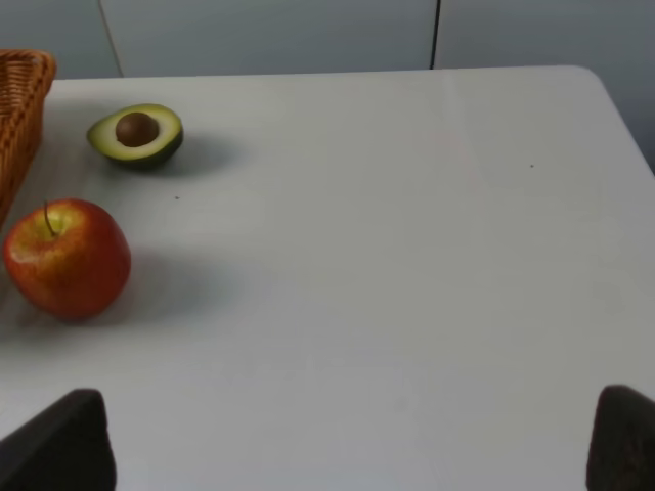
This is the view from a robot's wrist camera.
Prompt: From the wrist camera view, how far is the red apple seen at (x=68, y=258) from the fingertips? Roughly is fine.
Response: 34cm

